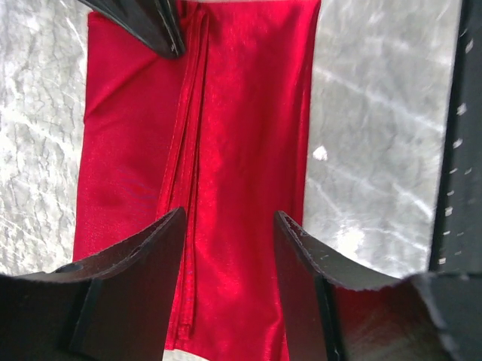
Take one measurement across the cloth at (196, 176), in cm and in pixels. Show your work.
Real size ≈ 15.9 cm
Endpoints: (80, 169), (304, 183)
Size in pixels = √((304 − 80)² + (183 − 169)²) = 224 px
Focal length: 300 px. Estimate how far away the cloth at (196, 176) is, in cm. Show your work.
Depth = focal length × real size / size in pixels = 300 × 15.9 / 224 = 21.3 cm
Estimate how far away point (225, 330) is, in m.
0.199
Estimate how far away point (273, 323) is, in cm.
19.2
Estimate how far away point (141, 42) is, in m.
0.202
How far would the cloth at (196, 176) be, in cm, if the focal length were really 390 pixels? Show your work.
Depth = focal length × real size / size in pixels = 390 × 15.9 / 224 = 27.7 cm
